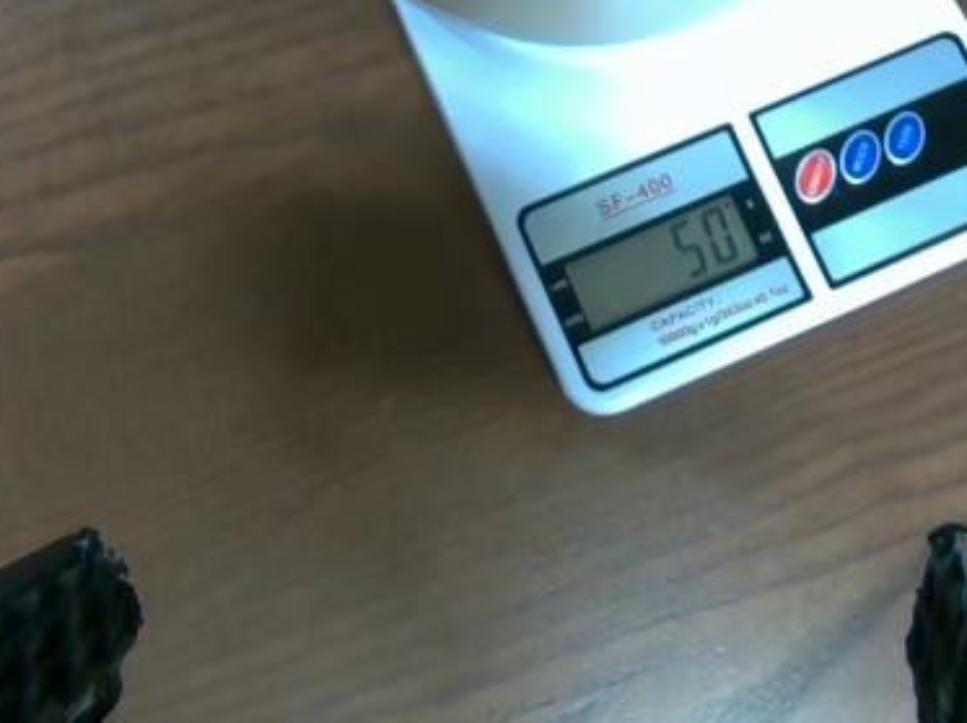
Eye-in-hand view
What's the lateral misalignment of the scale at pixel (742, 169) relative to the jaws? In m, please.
Right 0.06m.

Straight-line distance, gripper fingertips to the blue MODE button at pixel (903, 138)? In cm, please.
20cm.

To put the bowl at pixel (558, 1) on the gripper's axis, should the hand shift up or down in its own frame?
Up.

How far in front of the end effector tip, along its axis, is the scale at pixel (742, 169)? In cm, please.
16cm.

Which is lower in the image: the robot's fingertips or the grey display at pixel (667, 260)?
The robot's fingertips.

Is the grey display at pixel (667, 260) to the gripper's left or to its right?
Right.

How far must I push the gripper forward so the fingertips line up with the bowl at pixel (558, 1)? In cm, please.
12cm.

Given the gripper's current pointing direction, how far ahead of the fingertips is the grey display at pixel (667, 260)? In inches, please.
6in.

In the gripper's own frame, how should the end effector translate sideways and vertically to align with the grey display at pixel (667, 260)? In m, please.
Right 0.04m / down 0.02m.

